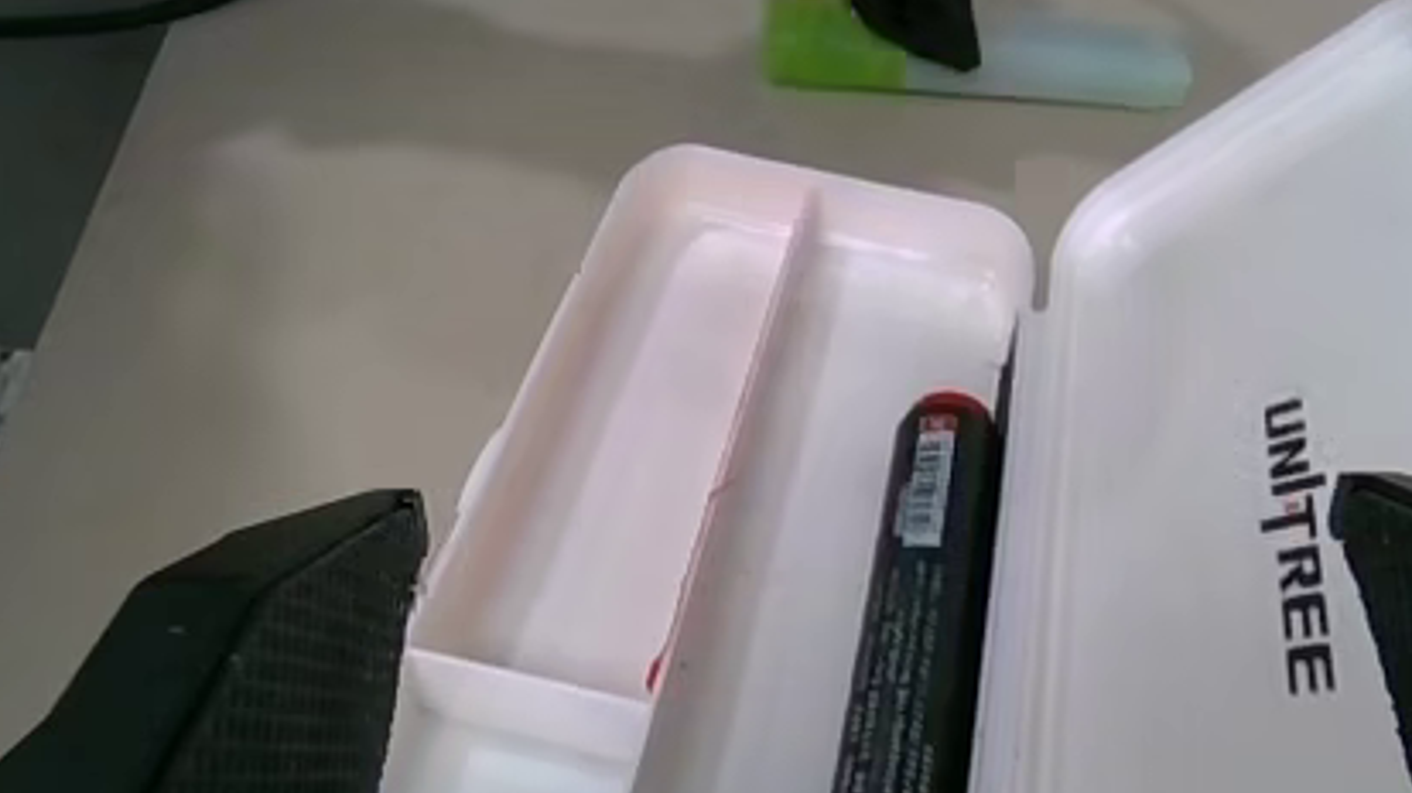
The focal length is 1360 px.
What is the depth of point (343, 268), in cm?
30.4
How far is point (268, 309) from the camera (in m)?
0.293
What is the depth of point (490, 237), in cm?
31.5
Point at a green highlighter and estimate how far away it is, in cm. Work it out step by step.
Position in the image: (1044, 59)
Endpoints: (764, 38), (1186, 70)
Apparent size = sqrt((1186 - 764)**2 + (70 - 38)**2) = 423 px
Real size ~ 11.9 cm
Depth = focal length * real size / apparent size = 1360 * 11.9 / 423 = 38.3 cm
